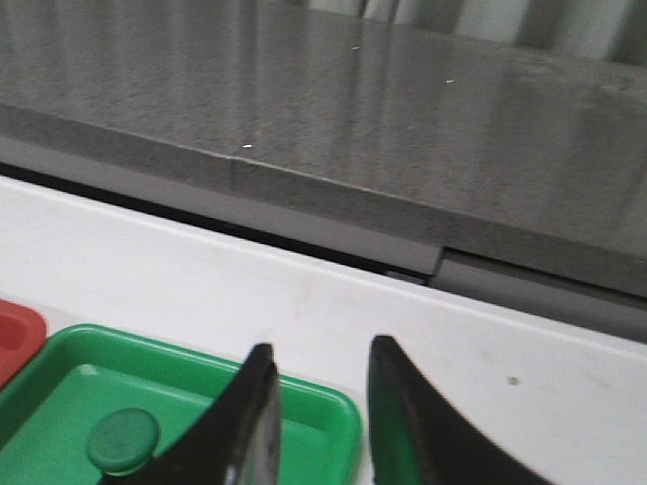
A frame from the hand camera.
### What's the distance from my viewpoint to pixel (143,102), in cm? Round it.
It's 61 cm away.

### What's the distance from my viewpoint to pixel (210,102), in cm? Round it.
Estimated at 63 cm.

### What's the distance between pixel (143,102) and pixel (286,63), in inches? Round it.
The distance is about 10 in.

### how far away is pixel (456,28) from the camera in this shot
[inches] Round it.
I'd estimate 41 in.

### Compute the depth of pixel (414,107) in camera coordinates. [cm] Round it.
69 cm from the camera.

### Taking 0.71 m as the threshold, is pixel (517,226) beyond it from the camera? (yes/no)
No

